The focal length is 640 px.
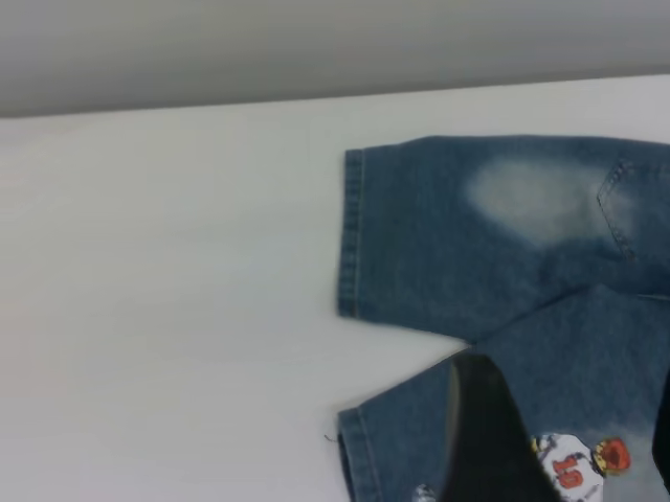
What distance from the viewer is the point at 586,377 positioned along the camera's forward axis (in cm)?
50.8

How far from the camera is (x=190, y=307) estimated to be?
550mm

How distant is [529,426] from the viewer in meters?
0.488

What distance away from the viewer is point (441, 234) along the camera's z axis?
0.579 metres

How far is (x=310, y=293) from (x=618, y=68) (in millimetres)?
493

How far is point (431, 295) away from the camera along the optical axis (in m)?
0.547

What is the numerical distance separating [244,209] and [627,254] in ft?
1.143

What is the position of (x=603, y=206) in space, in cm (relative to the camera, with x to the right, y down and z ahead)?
(24.3, -4.9, 60.2)

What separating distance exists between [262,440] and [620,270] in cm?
33.5

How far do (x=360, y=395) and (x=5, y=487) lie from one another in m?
0.269

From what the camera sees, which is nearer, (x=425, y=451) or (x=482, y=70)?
(x=425, y=451)

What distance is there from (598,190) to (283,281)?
0.310 meters

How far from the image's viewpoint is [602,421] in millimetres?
491

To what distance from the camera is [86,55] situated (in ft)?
2.230

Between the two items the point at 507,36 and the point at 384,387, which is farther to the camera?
the point at 507,36

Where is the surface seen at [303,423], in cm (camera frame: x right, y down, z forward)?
(-3.0, 12.8, 49.9)

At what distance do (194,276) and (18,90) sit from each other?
33.4 cm

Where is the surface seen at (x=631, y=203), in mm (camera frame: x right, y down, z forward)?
(270, -52, 604)

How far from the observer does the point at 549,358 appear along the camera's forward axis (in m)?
0.514

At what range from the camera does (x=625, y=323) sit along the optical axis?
529 millimetres
